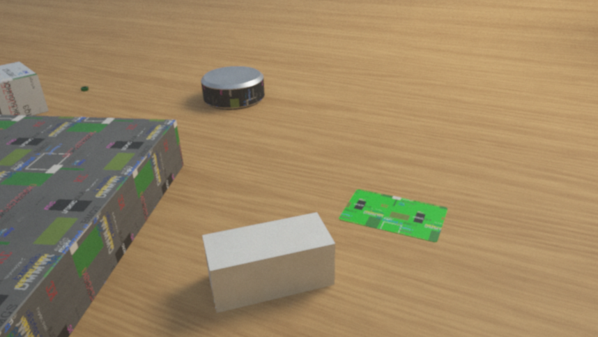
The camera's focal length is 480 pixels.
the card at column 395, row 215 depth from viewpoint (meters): 0.425
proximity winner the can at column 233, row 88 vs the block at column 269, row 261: block
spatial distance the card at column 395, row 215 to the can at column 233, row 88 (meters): 0.299
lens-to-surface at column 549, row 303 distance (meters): 0.332
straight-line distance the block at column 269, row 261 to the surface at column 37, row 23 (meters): 1.052
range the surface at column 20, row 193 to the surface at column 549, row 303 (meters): 0.397
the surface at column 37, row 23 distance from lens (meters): 1.112
